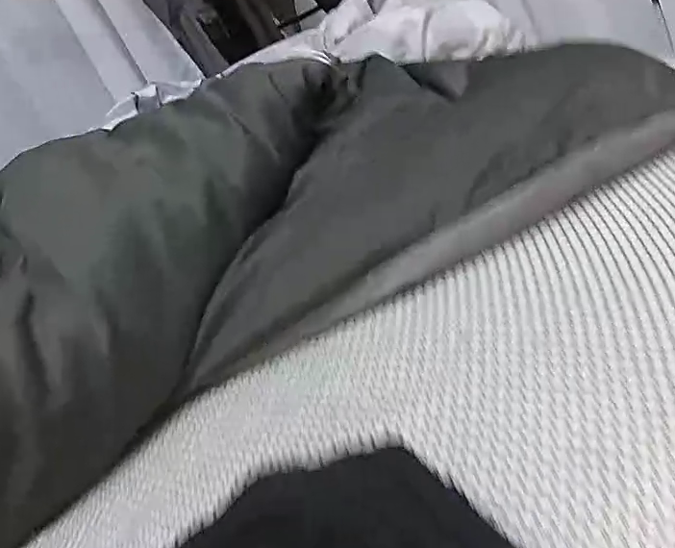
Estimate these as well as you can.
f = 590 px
(1) How far does the surface at (x=483, y=347) lie from the point of view of this shot, in centimeters?
Solution: 35.8 centimetres.
(2) how far between the surface at (x=0, y=121) and the surface at (x=293, y=133)
(in centimeters)
Solution: 120.9 centimetres.
(3) How far away from the viewer does the surface at (x=454, y=187) sit, in centimeters?
Solution: 45.6 centimetres.
(4) Determine whether the surface at (x=0, y=121) or the surface at (x=558, y=423) is closer to the camera.
Solution: The surface at (x=558, y=423).
(5) By how much does the camera's distance to the surface at (x=71, y=14) exceed its distance to the surface at (x=293, y=133), in centimeters?
Solution: 78.6 centimetres.
